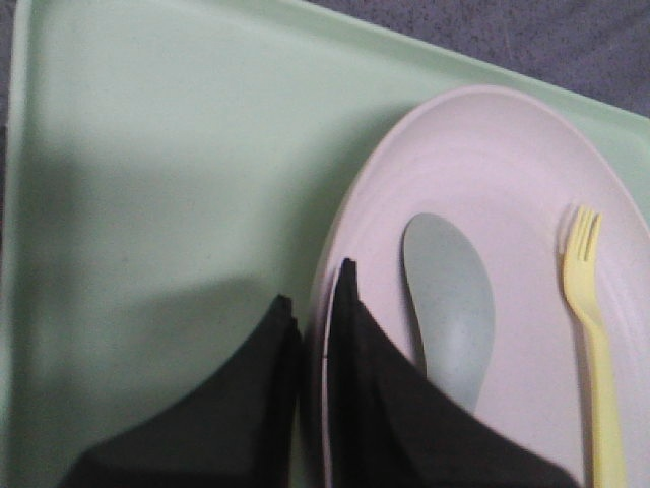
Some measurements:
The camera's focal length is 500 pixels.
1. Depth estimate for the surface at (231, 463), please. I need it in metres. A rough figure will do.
0.06 m or so.
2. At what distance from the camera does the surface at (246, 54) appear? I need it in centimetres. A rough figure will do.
Maybe 17 cm.
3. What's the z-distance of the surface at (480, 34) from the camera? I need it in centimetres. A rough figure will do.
I'd estimate 26 cm.
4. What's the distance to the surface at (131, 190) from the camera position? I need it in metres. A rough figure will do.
That's 0.14 m.
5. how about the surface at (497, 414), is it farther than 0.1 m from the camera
yep
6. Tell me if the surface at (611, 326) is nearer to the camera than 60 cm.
yep
